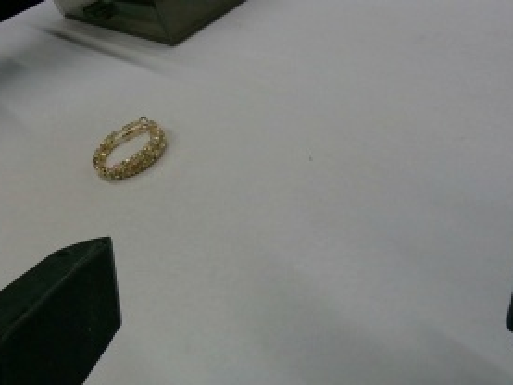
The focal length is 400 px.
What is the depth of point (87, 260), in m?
0.08
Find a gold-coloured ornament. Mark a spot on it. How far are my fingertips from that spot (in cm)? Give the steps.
Where the fingertips would meet: pixel (307, 245), depth ≈ 11.2 cm
Gold-coloured ornament: pixel (143, 124), depth ≈ 24.8 cm
Forward = object depth - fingertip depth = 24.8 - 11.2 = 13.6 cm
Right of the fingertips ≈ -9.0 cm
Down from the fingertips ≈ -6.6 cm
Straight-line distance = √(forward² + right² + down²) = √(13.6² + (-9.0)² + (-6.6)²) = 17.6 cm
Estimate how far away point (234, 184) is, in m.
0.20
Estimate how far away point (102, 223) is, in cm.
20.2
